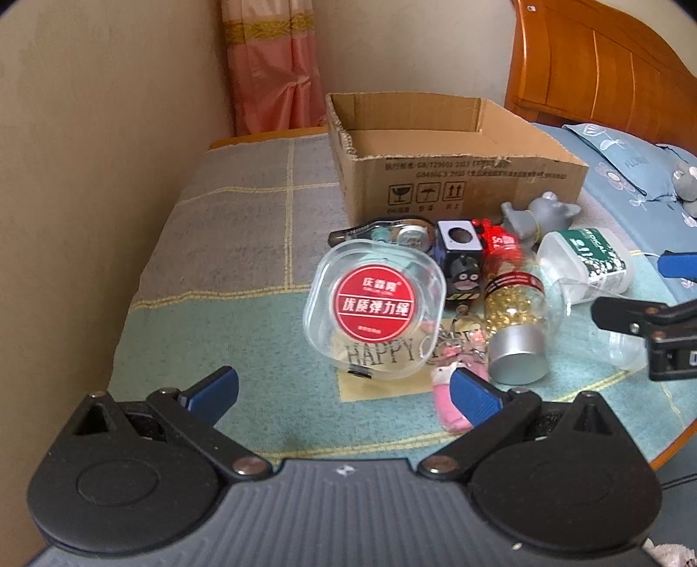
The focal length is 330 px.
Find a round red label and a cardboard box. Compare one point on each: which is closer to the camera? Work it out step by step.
Round red label: pixel (373, 305), depth ~ 16.8 cm
Cardboard box: pixel (431, 156), depth ~ 22.3 cm
Comparison: 16.8 < 22.3
Answer: round red label
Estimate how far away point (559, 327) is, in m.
0.211
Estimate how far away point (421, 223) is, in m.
0.235
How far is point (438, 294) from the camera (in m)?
0.171
